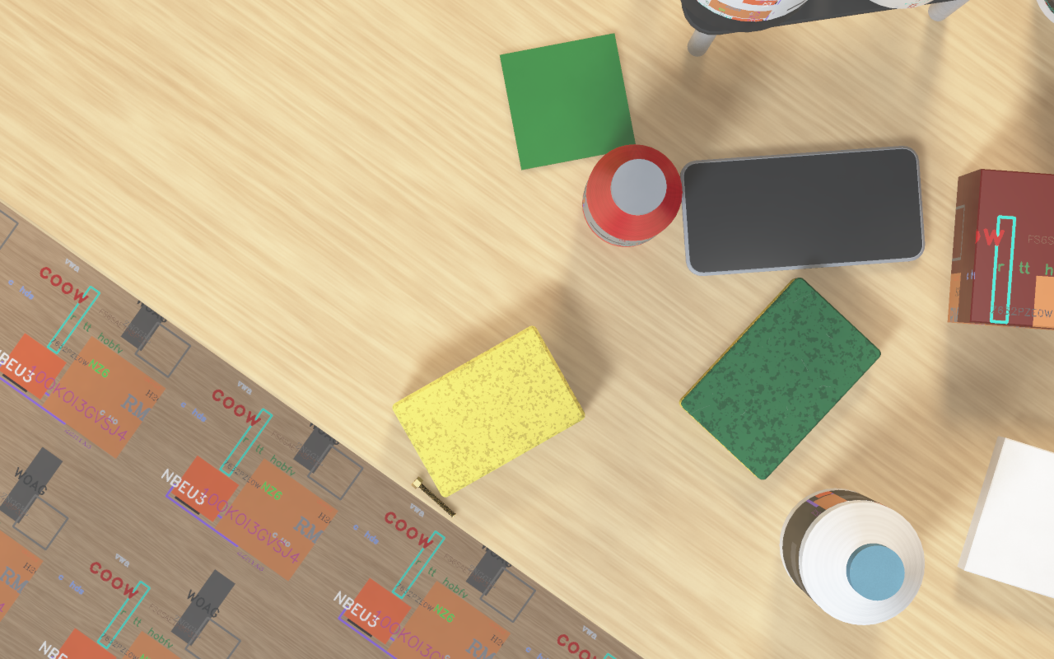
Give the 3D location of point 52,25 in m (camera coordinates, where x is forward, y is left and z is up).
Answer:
(1.263, 0.293, 0.188)

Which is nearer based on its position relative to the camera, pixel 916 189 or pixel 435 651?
pixel 916 189

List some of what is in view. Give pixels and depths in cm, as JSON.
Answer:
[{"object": "phone", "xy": [802, 211], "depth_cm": 125.5}, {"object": "bottle", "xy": [852, 556], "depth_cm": 112.0}]

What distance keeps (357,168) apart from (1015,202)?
1.301 feet

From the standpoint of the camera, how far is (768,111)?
1.26 m

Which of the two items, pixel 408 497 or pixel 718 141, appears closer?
pixel 718 141

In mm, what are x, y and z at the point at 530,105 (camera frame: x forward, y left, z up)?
(1261, -2, 138)

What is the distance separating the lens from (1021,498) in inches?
48.88

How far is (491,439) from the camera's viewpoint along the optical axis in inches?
48.23

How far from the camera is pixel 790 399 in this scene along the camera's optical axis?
1239mm

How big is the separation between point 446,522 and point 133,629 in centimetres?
32.1

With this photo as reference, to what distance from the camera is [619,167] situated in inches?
43.93

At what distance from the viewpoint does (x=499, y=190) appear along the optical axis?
49.74 inches

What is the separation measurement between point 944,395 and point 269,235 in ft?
1.40

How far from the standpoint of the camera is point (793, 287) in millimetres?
1239

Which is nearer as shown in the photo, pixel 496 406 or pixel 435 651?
pixel 496 406

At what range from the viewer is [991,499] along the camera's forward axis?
1242mm

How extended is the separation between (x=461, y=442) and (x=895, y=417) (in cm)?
27.0
